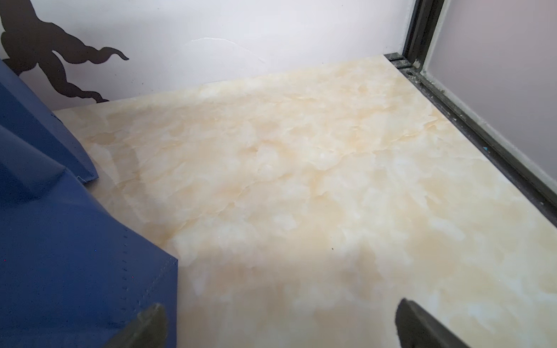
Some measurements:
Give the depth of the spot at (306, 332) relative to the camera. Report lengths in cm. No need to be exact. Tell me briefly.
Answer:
It's about 15 centimetres away.
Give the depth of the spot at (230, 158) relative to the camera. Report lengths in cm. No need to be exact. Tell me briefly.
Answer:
It's about 28 centimetres away.
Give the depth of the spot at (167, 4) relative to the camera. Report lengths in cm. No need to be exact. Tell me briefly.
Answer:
It's about 36 centimetres away.
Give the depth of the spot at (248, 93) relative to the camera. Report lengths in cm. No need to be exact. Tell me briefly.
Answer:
It's about 38 centimetres away.
